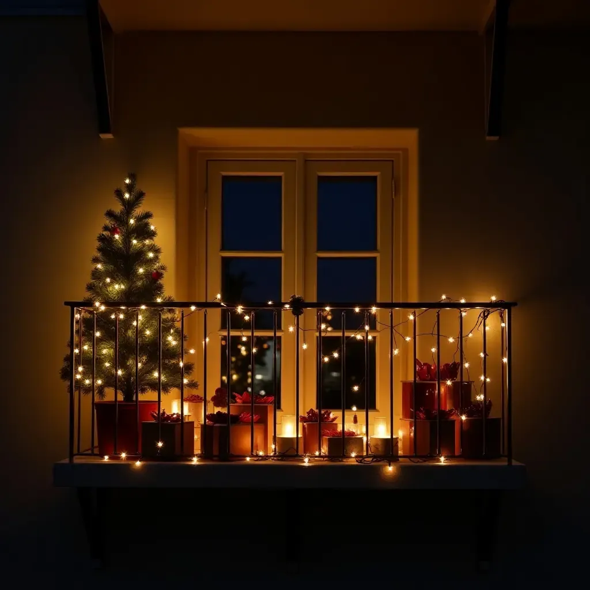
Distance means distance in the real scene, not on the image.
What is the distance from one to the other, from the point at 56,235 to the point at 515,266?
2740mm

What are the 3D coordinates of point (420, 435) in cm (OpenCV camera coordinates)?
(66, 74, 419)

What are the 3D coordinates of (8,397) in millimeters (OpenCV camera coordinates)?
(-1695, 608, 4723)

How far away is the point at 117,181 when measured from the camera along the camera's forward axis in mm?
4789

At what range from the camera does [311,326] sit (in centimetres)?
493

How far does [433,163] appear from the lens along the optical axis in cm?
479

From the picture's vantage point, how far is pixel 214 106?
484cm

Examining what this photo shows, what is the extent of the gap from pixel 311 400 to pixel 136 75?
2.26 metres

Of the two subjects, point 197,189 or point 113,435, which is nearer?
point 113,435

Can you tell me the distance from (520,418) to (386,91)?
82.6 inches

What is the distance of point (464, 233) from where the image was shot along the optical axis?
4.75 m

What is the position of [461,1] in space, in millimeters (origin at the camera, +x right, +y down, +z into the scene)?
(944, -1667, 4535)

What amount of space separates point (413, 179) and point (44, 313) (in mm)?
2367

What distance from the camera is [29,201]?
4805 mm

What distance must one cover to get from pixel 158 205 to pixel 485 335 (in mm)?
2043

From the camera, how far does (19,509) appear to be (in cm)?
469

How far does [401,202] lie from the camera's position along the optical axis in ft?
16.4

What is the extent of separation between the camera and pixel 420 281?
4.71 meters

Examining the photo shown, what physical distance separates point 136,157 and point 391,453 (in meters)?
2.30

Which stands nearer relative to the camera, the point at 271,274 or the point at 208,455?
the point at 208,455

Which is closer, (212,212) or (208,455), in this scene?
(208,455)
